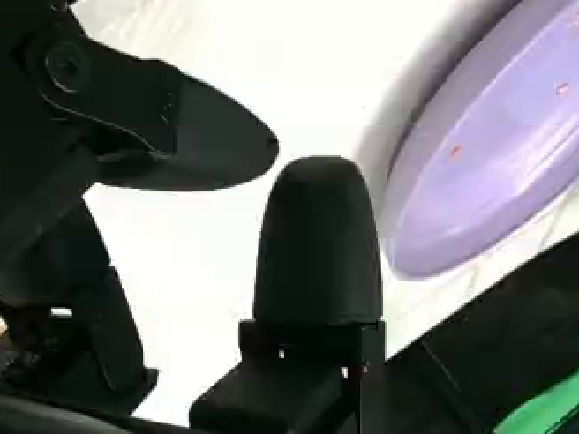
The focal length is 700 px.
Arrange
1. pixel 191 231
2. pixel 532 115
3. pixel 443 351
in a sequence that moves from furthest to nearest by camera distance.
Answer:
pixel 443 351 → pixel 532 115 → pixel 191 231

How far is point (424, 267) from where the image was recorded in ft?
1.240

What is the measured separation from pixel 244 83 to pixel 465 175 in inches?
7.39

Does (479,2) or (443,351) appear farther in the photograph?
(443,351)

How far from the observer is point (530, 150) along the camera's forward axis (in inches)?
15.64

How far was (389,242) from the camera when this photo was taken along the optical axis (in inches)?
12.29

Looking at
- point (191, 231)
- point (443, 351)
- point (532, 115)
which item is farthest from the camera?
point (443, 351)

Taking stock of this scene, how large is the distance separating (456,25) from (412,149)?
4.8cm

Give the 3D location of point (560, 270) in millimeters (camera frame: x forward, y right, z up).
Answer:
(966, 378, -76)

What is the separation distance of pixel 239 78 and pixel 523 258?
0.460 m

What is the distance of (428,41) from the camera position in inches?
10.25

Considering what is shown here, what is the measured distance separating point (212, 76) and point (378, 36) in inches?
2.60

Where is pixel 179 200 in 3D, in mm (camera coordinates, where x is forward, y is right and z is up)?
(238, -38, 5)

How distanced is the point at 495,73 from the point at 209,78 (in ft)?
0.357

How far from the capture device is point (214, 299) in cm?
30.7

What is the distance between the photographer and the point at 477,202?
0.396 meters

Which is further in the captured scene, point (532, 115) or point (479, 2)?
point (532, 115)

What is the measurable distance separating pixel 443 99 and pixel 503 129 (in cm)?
10.6

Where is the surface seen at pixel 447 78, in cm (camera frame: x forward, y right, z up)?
(28.8, 6.3, 5.5)

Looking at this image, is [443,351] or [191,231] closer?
[191,231]

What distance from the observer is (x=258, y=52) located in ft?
0.688

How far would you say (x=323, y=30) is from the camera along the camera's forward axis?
221mm

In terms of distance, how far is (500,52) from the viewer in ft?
0.835
